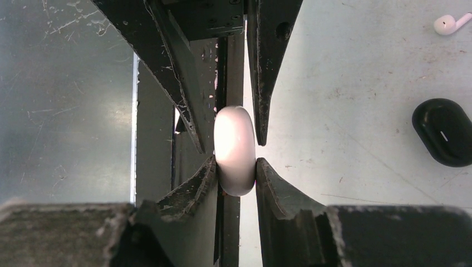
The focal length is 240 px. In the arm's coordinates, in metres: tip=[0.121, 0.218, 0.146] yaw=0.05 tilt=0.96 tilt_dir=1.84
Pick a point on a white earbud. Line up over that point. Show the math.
White earbud: pixel (446, 25)
Where the gripper would land: (236, 162)
Offset right in the picture ≈ 0.168 m
Offset up in the picture ≈ 0.122 m
Picture right, in the arm's axes = (cos(yaw), sin(yaw)) = (cos(0.05), sin(0.05)) = (0.999, 0.050)
Picture up, in the arm's axes = (-sin(yaw), cos(yaw)) = (-0.050, 0.999)
Move = offset right · picture right + offset up · picture up = 0.168 · (0.999, 0.050) + 0.122 · (-0.050, 0.999) = (0.162, 0.130) m
New position = tip + move = (0.121, 0.218) + (0.162, 0.130) = (0.283, 0.348) m
Distance to move = √(0.162² + 0.130²) = 0.208 m
Lined up to begin with (within 0.02 m)? 0.208 ≥ 0.02, so no
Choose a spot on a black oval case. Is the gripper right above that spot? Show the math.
Black oval case: pixel (441, 122)
Where the gripper would land: (236, 162)
Offset right in the picture ≈ 0.158 m
Offset up in the picture ≈ 0.030 m
Picture right, in the arm's axes = (cos(yaw), sin(yaw)) = (cos(0.05), sin(0.05)) = (0.999, 0.050)
Picture up, in the arm's axes = (-sin(yaw), cos(yaw)) = (-0.050, 0.999)
Move = offset right · picture right + offset up · picture up = 0.158 · (0.999, 0.050) + 0.030 · (-0.050, 0.999) = (0.156, 0.038) m
New position = tip + move = (0.121, 0.218) + (0.156, 0.038) = (0.277, 0.256) m
Distance to move = √(0.156² + 0.038²) = 0.161 m
Lined up (within 0.02 m)? 0.161 ≥ 0.02, so no
